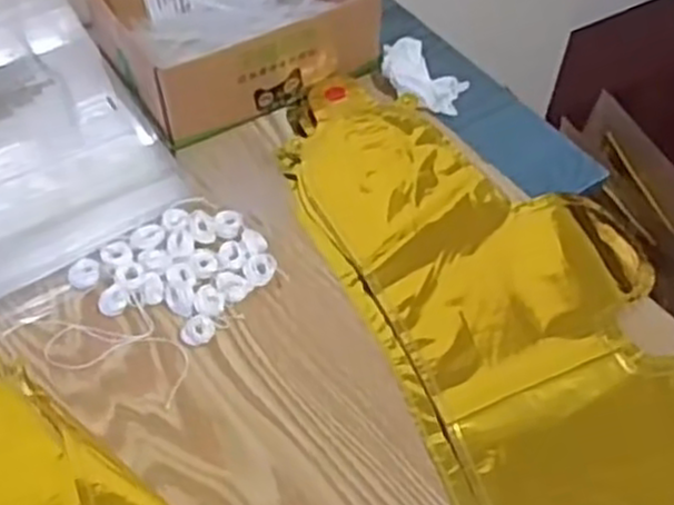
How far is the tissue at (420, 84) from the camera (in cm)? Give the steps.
Edges: (383, 48), (457, 112)
Actual size ≈ 7.6 cm
Apparent size = √((457 − 383)² + (112 − 48)²) = 98 px
Focal length ≈ 820 px
Distance from the camera = focal length × actual size ÷ apparent size = 820 × 7.6 ÷ 98 = 63.6 cm
